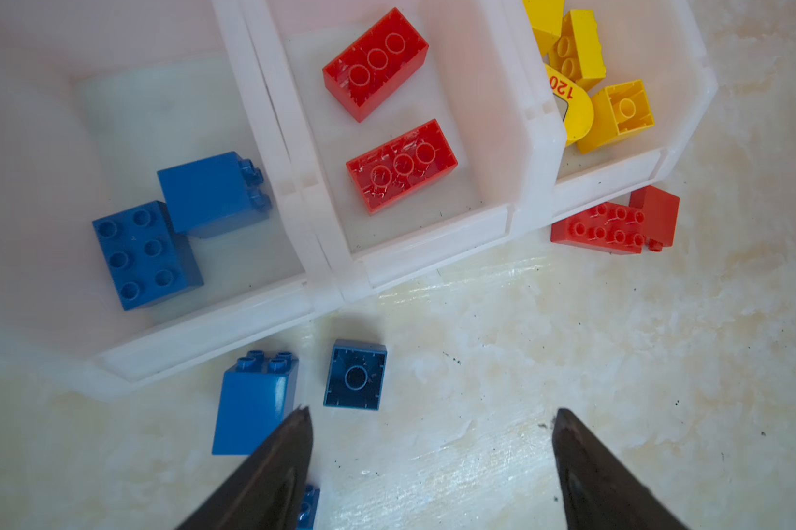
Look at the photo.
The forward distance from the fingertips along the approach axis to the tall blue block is 10 centimeters.
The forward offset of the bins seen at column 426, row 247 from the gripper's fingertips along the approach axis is 10 centimeters.
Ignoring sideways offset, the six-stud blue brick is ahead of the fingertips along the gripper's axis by 9 centimeters.
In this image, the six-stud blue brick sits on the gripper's left.
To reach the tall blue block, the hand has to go left.
